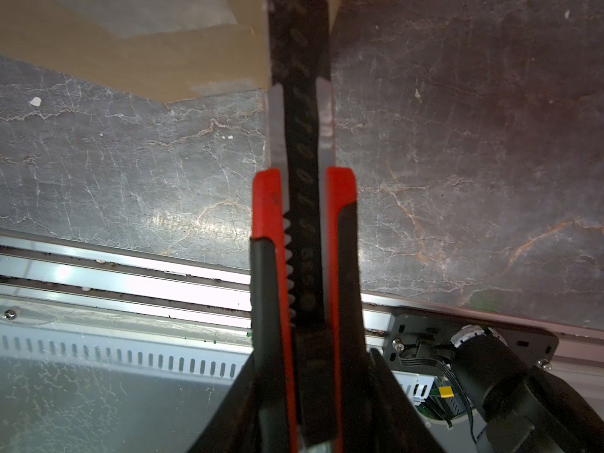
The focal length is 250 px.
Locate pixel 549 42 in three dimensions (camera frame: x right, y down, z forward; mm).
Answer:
(217, -152, 212)

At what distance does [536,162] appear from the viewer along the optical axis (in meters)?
0.24

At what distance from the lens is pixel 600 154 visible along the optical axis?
0.24 m

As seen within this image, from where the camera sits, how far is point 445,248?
26.2cm

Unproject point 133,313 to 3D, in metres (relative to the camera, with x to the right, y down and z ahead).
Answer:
(-0.174, 0.083, 0.272)

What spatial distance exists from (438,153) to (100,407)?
44.2cm

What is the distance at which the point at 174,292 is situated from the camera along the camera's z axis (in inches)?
10.53

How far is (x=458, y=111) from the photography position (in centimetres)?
22.6

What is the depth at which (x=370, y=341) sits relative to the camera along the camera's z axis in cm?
29.6

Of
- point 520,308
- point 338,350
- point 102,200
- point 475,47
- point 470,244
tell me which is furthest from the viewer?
point 520,308

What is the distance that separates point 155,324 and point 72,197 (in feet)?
0.45

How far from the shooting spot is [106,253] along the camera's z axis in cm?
25.5

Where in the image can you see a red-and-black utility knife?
[302, 176]

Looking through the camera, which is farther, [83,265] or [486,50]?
[83,265]

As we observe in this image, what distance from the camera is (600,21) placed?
0.682ft

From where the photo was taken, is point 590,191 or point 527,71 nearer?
point 527,71

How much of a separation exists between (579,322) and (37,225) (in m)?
0.58

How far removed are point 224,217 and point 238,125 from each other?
8.1cm
